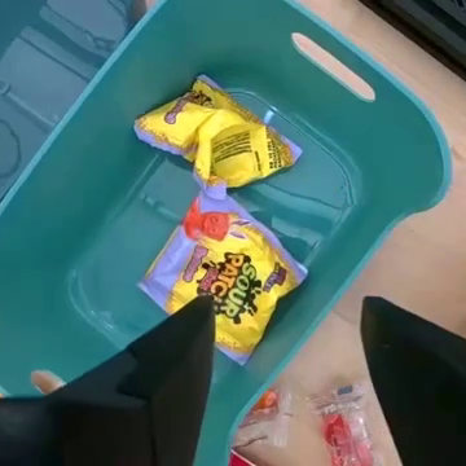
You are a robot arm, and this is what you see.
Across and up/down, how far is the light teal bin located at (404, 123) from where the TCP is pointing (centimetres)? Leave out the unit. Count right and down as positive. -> (5.7, -3.8)
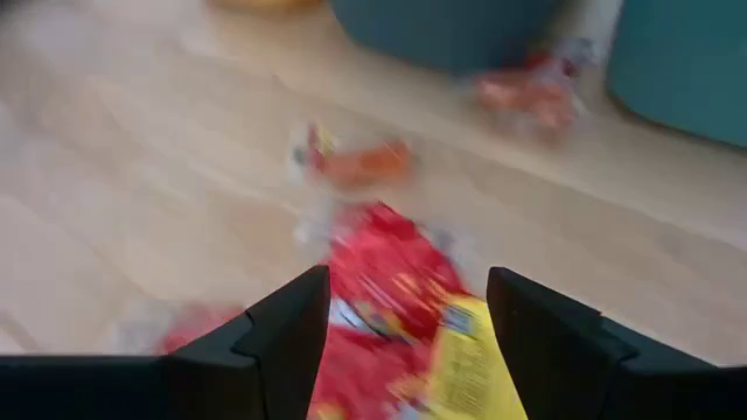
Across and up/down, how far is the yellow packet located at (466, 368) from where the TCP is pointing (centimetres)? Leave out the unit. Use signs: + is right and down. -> (1.9, 3.5)
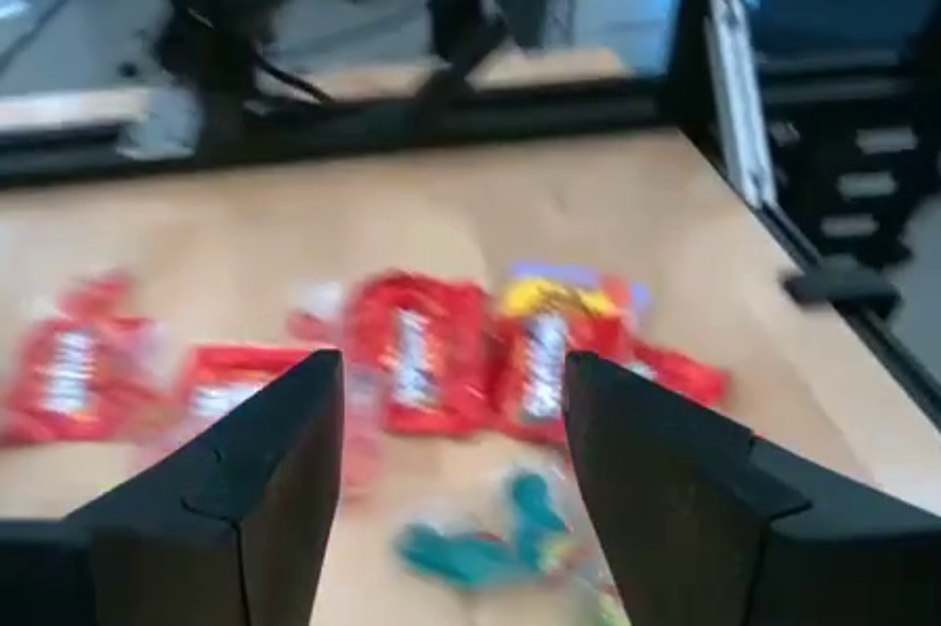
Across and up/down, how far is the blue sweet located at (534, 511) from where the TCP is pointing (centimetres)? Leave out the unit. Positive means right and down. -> (4.5, 14.1)
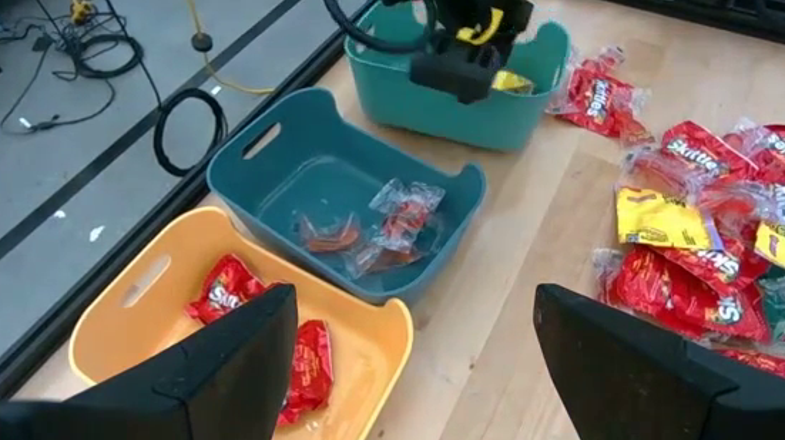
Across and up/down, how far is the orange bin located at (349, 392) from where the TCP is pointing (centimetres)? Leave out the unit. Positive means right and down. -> (-3.5, 18.1)
